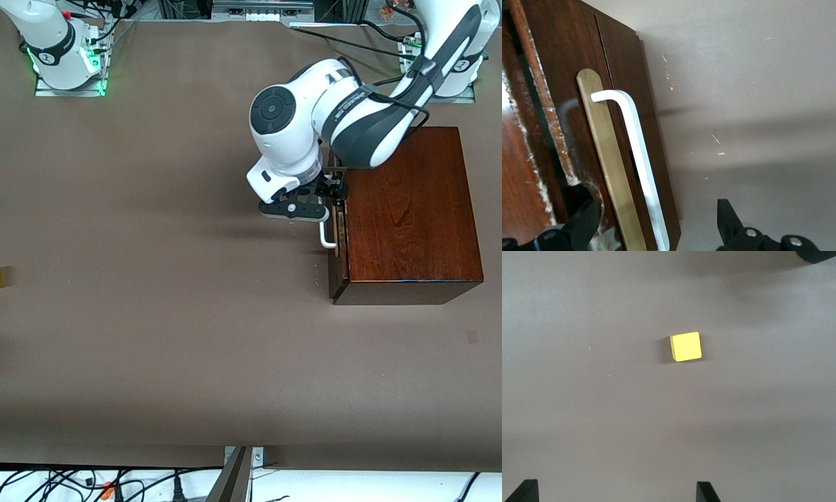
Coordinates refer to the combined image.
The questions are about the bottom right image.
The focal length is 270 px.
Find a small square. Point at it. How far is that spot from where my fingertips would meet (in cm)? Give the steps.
Where the fingertips would meet: at (620, 488), depth ≈ 16.4 cm
Small square: at (685, 347), depth ≈ 50.5 cm
Ahead = object depth - fingertip depth = 50.5 - 16.4 = 34.1 cm
Right of the fingertips ≈ 9.9 cm
Down from the fingertips ≈ -14.1 cm
Distance = sqrt(ahead^2 + right^2 + down^2) = sqrt(34.1^2 + 9.9^2 + (-14.1)^2) = 38.2 cm
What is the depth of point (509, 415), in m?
0.588
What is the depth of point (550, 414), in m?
0.587
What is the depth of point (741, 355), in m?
0.557
